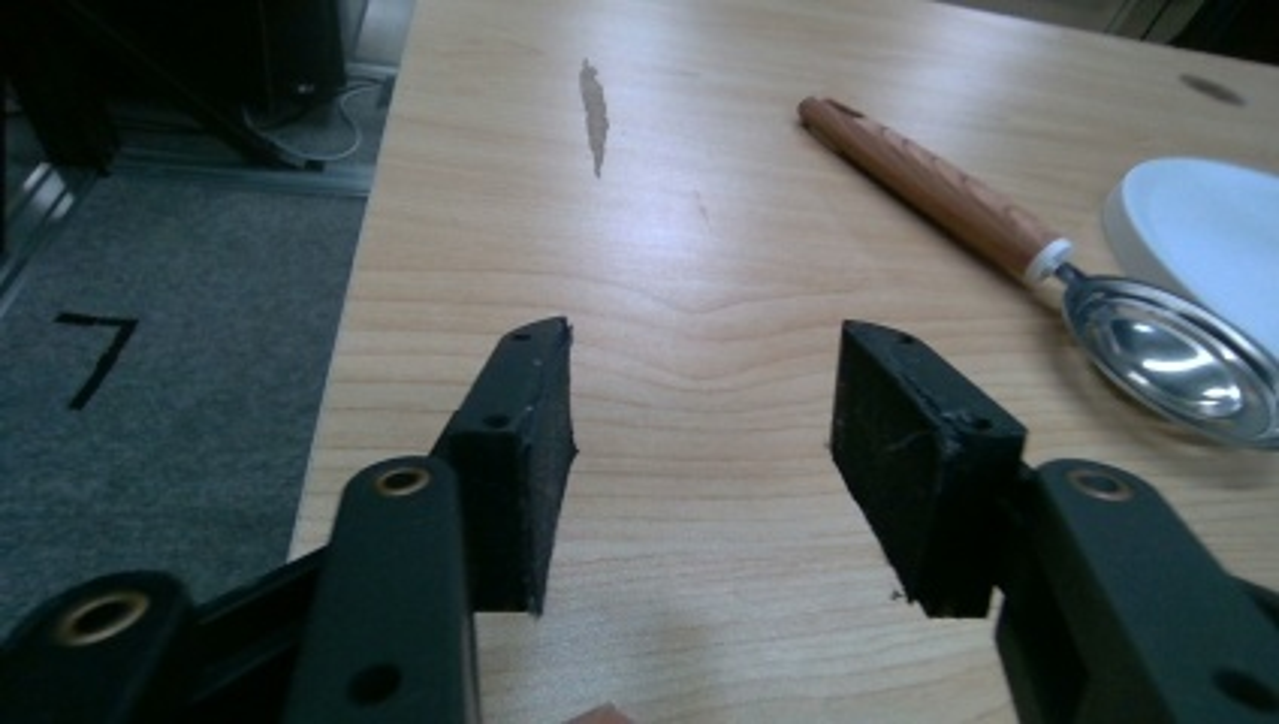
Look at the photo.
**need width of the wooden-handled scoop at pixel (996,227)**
~20 millimetres

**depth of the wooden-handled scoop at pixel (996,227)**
~226 millimetres

